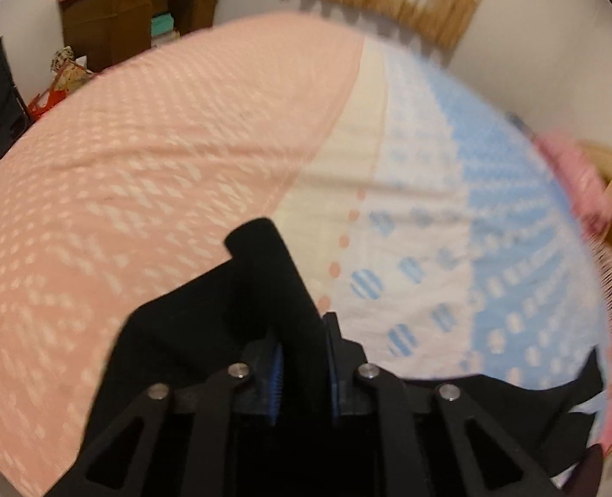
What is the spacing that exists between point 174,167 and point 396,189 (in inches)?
8.76

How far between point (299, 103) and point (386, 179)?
15.1cm

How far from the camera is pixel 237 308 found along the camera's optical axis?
0.452ft

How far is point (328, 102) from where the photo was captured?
0.334 m

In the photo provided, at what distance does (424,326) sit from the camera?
19.4cm

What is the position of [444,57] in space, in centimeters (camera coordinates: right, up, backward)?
(109.4, 151.8, -146.7)

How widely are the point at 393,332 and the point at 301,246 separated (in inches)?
3.69

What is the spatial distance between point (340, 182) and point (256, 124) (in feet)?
0.356

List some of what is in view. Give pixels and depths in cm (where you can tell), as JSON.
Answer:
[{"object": "black pants", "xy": [269, 269], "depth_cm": 11.1}, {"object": "pink patterned sheet", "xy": [138, 175], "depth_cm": 17.4}, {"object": "wooden cabinet", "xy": [138, 15]}]

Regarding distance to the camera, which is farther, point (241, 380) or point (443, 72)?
point (443, 72)

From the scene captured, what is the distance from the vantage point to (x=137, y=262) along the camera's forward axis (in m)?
0.142

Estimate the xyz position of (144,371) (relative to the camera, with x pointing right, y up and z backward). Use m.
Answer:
(-0.085, -0.064, -0.109)

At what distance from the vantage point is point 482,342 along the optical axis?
205 millimetres

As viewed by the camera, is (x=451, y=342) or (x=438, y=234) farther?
(x=438, y=234)

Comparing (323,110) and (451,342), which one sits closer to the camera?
(451,342)

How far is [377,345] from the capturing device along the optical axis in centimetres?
17.2

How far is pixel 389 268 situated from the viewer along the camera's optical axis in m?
0.214

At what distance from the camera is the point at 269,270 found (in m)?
0.111
